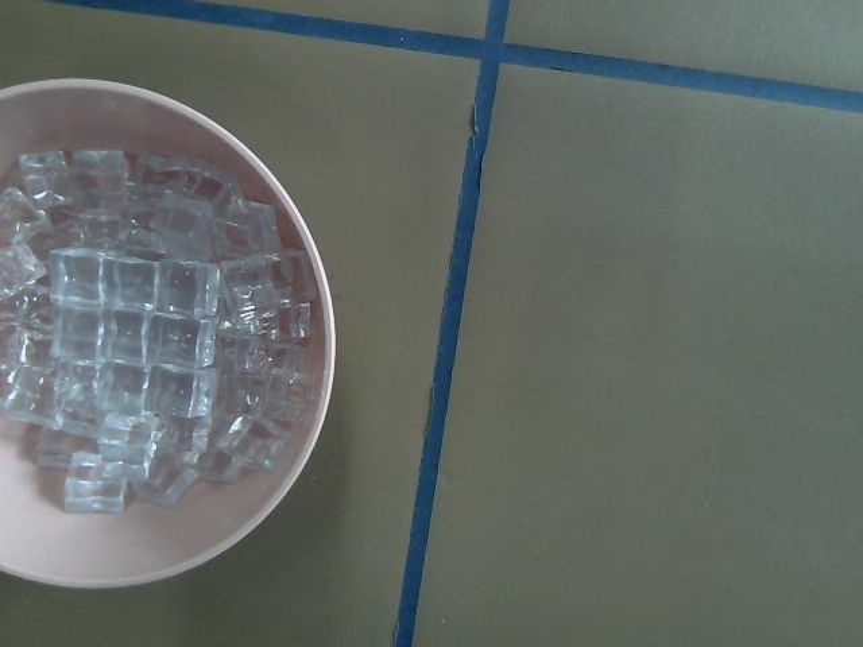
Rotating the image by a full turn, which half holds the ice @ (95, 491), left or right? Left.
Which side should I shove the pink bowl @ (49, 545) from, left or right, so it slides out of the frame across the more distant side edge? Left.
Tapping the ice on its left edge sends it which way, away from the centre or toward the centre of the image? Toward the centre.
